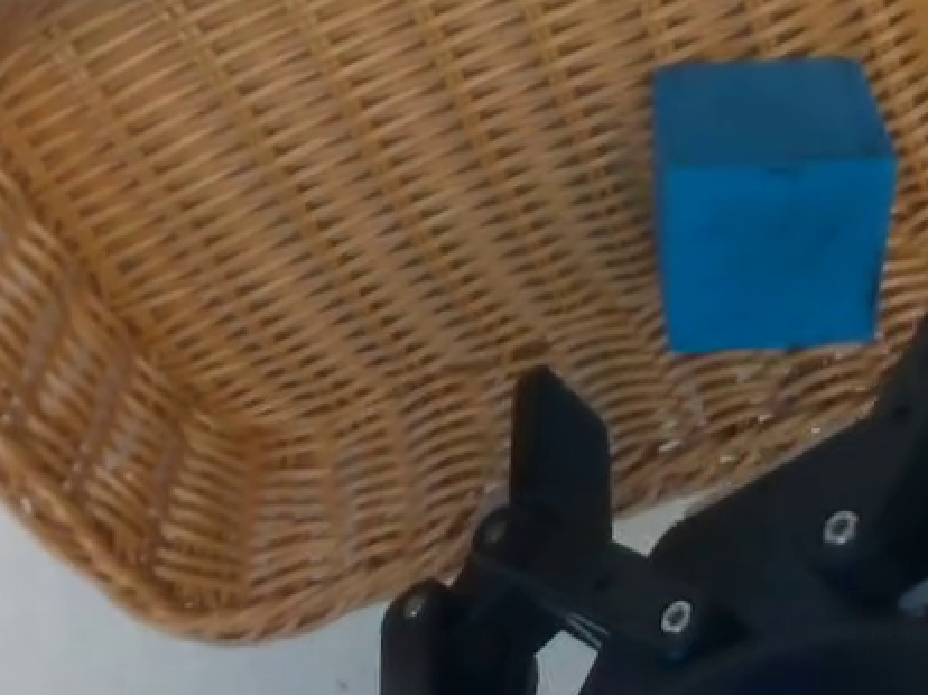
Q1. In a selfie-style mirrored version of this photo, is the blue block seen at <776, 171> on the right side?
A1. No.

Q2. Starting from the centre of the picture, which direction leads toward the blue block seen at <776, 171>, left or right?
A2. Right.

